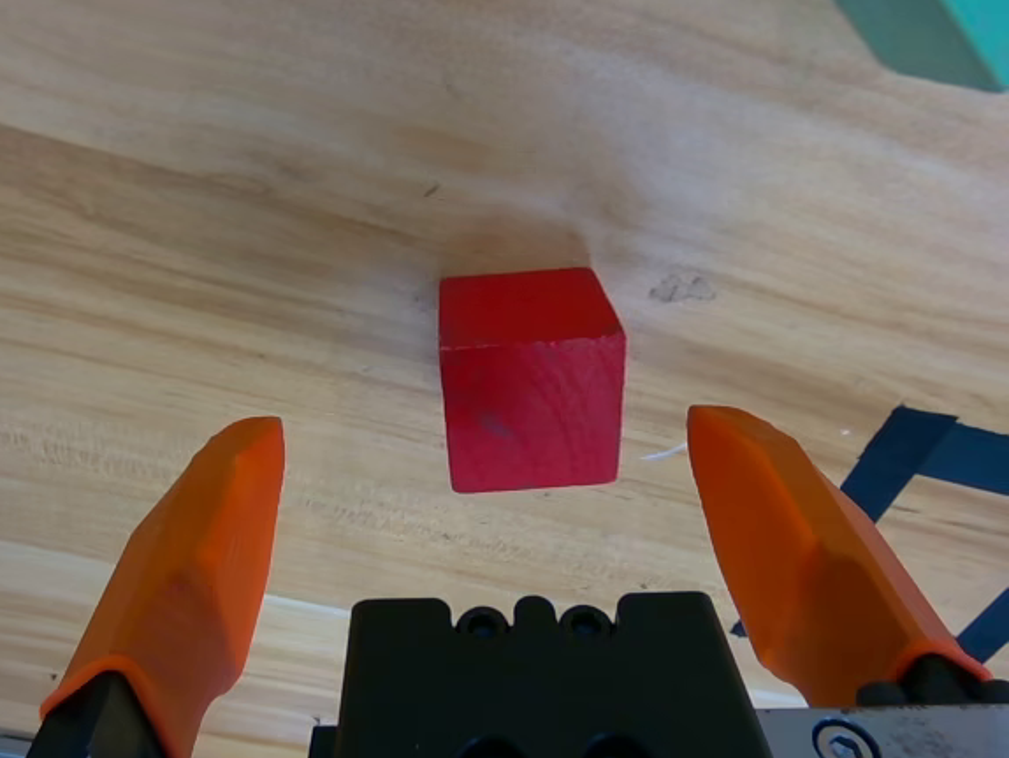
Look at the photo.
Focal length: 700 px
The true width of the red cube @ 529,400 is 40 mm.
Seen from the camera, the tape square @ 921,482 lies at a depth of 216 mm.
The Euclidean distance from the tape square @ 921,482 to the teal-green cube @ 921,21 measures 146 mm.
